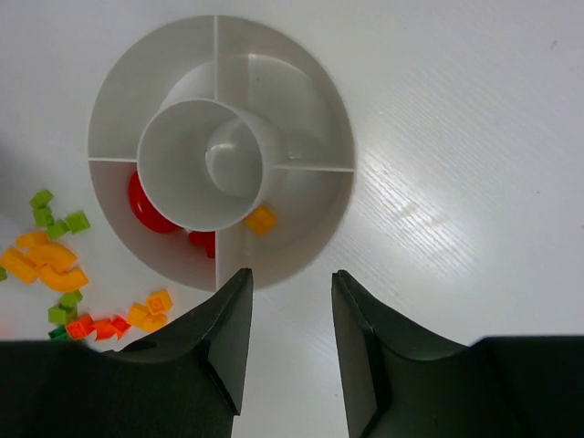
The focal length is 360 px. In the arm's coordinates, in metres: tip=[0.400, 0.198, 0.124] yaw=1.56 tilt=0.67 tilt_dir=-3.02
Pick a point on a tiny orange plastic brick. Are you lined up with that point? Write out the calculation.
Tiny orange plastic brick: pixel (67, 282)
Where the gripper would land if lowered vertically: (310, 218)
Offset right in the image ≈ -0.212 m
Offset up in the image ≈ -0.061 m
Image right, in the arm's axes = (cos(yaw), sin(yaw)) = (cos(1.56), sin(1.56)) = (0.011, 1.000)
Image up, in the arm's axes = (-sin(yaw), cos(yaw)) = (-1.000, 0.011)
Move = offset right × image right + offset up × image up = -0.212 × (0.011, 1.000) + (-0.061) × (-1.000, 0.011) = (0.059, -0.213) m
Target = tip + move = (0.400, 0.198) + (0.059, -0.213) = (0.459, -0.015) m
Length of the move = √(0.059² + (-0.213)²) = 0.221 m
Lined up (within 0.02 m)? 0.221 ≥ 0.02, so no
